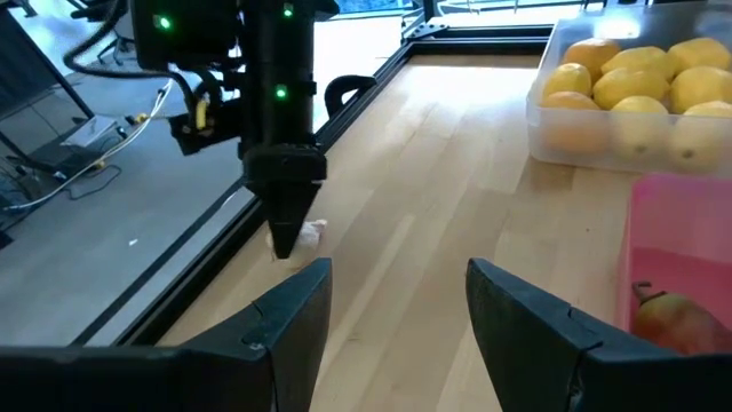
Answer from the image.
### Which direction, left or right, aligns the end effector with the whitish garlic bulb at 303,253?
left

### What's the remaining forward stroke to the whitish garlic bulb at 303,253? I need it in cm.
22.8 centimeters

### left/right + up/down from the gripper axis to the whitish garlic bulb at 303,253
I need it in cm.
left by 7.5 centimeters / down by 10.8 centimeters

